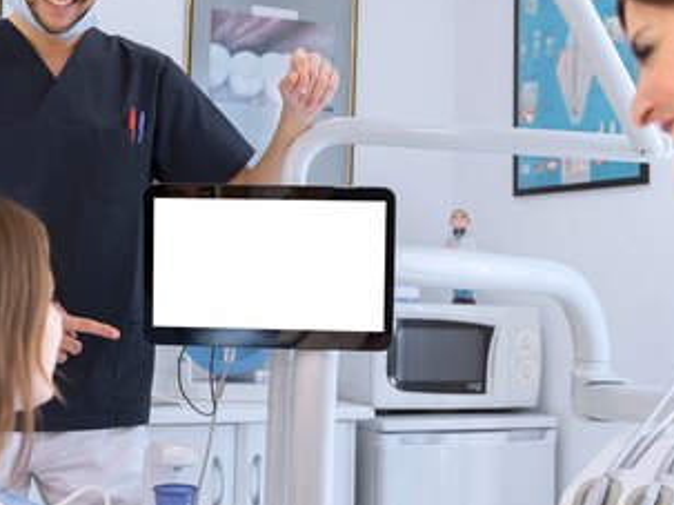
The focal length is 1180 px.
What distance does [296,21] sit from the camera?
11.2ft

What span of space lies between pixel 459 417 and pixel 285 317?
71.8 inches

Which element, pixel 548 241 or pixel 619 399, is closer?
pixel 619 399

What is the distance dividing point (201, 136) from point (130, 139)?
129 mm

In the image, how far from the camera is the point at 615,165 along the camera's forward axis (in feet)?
9.70

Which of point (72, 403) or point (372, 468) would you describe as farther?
point (372, 468)

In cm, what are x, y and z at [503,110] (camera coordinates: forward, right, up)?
(337, 47, 41)

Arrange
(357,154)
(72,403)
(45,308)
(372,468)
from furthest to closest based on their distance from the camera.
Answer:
1. (357,154)
2. (372,468)
3. (72,403)
4. (45,308)

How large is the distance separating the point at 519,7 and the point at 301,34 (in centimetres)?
62

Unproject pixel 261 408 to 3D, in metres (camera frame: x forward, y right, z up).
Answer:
(2.81, -0.18, -0.37)

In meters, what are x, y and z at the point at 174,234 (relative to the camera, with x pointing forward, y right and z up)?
(1.27, -0.18, 0.02)

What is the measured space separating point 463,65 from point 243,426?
4.52ft

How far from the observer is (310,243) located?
1.26 metres

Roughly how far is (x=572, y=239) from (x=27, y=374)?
2.30 m

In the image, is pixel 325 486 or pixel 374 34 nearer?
pixel 325 486

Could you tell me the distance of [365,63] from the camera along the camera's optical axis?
3520mm

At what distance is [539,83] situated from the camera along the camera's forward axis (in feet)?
10.5

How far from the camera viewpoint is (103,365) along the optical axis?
5.60 ft

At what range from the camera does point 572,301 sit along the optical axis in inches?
59.4

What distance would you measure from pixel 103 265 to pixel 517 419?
1.63 meters

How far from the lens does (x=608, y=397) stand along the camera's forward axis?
150cm

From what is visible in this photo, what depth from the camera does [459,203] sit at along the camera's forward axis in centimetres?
358

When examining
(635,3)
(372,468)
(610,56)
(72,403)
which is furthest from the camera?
(372,468)
